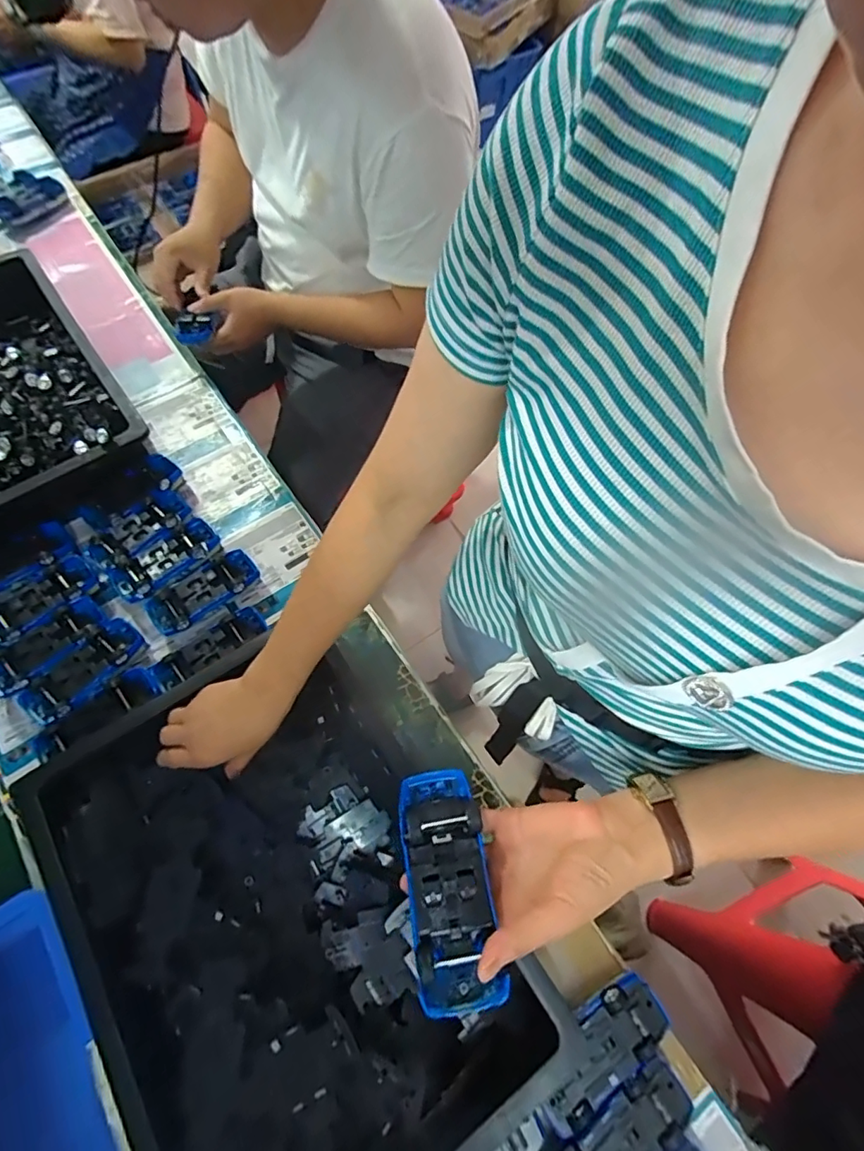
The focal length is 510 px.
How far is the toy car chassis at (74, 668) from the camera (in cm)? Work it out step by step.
Opposite edges: (30, 715), (131, 626)
True size ≈ 15.4 cm
Size in pixels = √((131 - 30)² + (715 - 626)²) = 135 px
Depth = focal length × true size / size in pixels = 510 × 15.4 / 135 = 58.2 cm
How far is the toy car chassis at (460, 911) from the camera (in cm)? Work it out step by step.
Opposite edges: (436, 771), (468, 1016)
True size ≈ 16.1 cm
Size in pixels = √((468 - 436)² + (1016 - 771)²) = 247 px
Depth = focal length × true size / size in pixels = 510 × 16.1 / 247 = 33.2 cm
